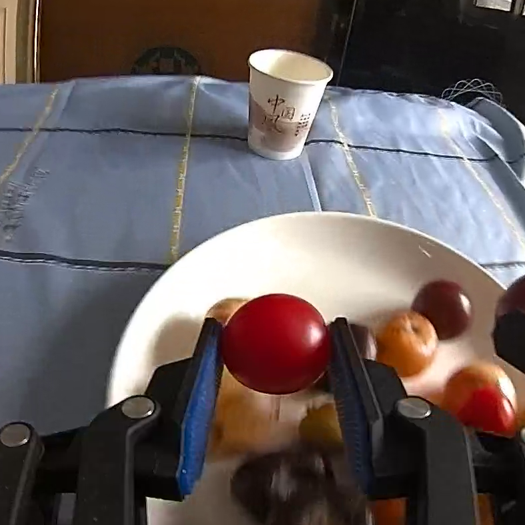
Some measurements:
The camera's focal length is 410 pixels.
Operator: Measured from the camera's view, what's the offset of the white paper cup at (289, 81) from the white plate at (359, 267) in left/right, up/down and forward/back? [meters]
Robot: 0.045 meters to the left; 0.144 meters up; 0.043 meters forward
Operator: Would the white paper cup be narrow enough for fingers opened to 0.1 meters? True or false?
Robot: true
